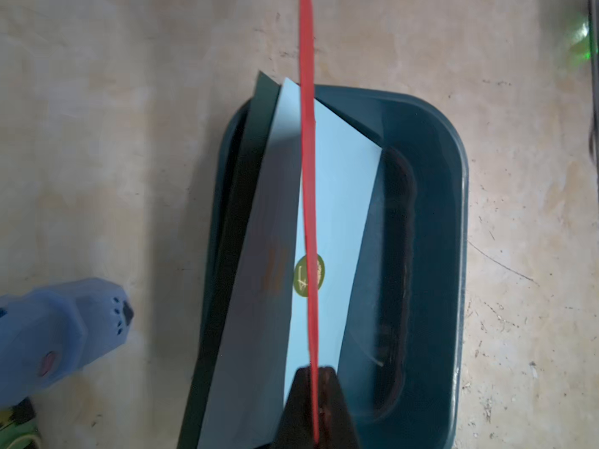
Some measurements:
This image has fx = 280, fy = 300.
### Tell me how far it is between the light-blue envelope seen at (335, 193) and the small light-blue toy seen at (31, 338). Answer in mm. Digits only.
200

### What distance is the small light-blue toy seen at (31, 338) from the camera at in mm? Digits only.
175

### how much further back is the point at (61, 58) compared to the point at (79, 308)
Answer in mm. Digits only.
66

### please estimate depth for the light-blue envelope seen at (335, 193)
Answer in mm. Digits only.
208

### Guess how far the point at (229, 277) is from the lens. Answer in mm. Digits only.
165

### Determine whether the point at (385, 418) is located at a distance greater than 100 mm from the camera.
Yes

